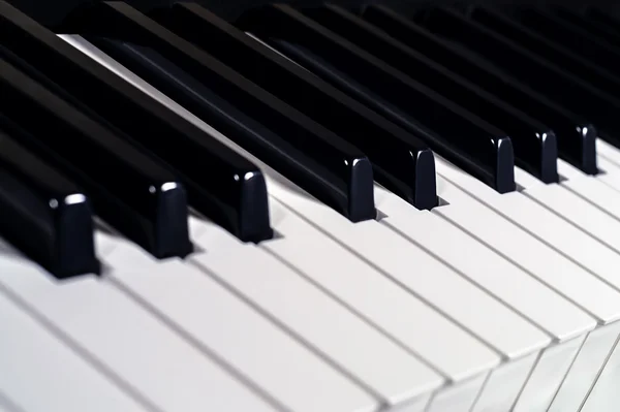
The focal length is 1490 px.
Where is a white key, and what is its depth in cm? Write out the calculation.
Location: (423, 276)
Endpoints: (274, 185), (540, 346)
Apparent size = sqrt((540 - 274)^2 + (346 - 185)^2) = 311 px
True size ≈ 5.4 cm
Depth = focal length * true size / apparent size = 1490 * 5.4 / 311 = 25.9 cm
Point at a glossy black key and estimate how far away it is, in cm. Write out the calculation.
Location: (234, 123)
Endpoints: (91, 38), (355, 212)
Apparent size = sqrt((355 - 91)^2 + (212 - 38)^2) = 316 px
True size ≈ 6.1 cm
Depth = focal length * true size / apparent size = 1490 * 6.1 / 316 = 28.8 cm
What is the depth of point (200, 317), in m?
0.225
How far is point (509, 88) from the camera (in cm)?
35.1
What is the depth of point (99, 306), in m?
0.222
